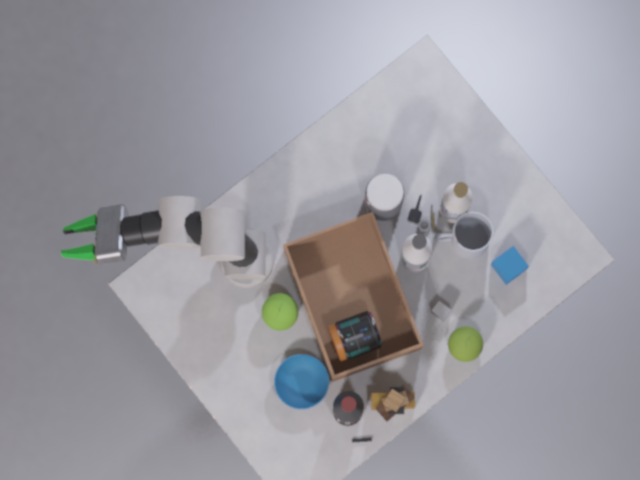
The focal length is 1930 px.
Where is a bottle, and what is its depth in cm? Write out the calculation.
Position in the image: (455, 201)
Edges: (443, 198), (469, 206)
Span in pixels = √((469 - 443)² + (206 - 198)²) = 27 px
Physical span ≈ 5.5 cm
Depth = focal length · physical span / span in pixels = 1930 · 5.5 / 27 = 393.1 cm
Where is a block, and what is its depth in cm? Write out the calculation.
Position in the image: (509, 265)
Edges: (498, 273), (521, 256)
Span in pixels = √((521 - 498)² + (273 - 256)²) = 29 px
Physical span ≈ 6.1 cm
Depth = focal length · physical span / span in pixels = 1930 · 6.1 / 29 = 406.0 cm
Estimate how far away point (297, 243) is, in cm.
405.0
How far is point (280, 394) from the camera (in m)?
4.03
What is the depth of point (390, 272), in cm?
407.8
